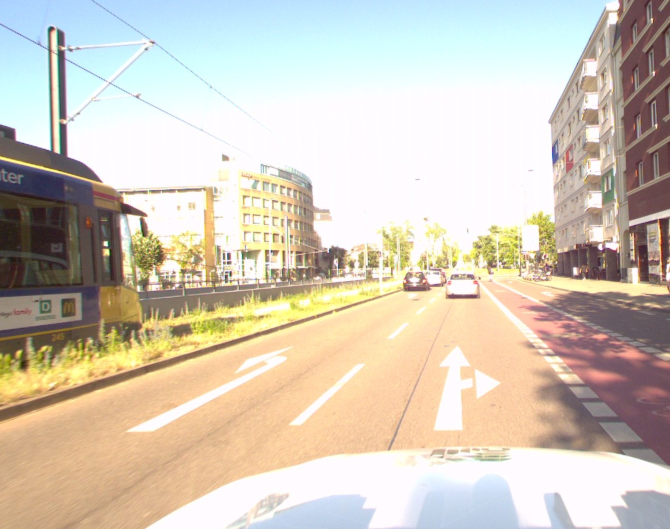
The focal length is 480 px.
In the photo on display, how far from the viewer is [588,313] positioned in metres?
14.5

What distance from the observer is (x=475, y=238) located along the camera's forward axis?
63614 mm

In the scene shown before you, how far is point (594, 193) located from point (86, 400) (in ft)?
141

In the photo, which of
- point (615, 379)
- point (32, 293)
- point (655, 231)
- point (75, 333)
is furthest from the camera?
point (655, 231)

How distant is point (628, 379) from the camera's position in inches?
221

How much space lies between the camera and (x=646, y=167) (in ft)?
86.3

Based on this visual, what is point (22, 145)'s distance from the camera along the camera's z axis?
27.3 ft

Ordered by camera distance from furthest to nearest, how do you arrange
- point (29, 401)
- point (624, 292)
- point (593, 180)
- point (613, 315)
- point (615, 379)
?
point (593, 180) > point (624, 292) > point (613, 315) > point (29, 401) > point (615, 379)

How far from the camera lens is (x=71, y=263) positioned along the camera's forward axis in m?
8.82

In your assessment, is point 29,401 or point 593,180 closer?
point 29,401

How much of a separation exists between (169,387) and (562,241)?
56.8 meters

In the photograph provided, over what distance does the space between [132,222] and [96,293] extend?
55.0 inches

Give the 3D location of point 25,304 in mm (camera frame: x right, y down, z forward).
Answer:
(-3928, 530, 7882)

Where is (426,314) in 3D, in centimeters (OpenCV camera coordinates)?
(322, 167, 1628)

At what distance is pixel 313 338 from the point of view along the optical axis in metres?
11.2

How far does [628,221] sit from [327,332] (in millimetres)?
28130

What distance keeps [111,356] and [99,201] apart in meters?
2.83

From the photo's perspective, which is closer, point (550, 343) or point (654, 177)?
point (550, 343)

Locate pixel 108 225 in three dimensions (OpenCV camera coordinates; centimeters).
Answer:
(-374, -68, 995)

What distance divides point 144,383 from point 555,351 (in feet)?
20.7

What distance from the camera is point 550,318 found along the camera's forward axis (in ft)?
44.0

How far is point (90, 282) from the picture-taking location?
357 inches

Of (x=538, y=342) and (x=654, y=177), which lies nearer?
(x=538, y=342)
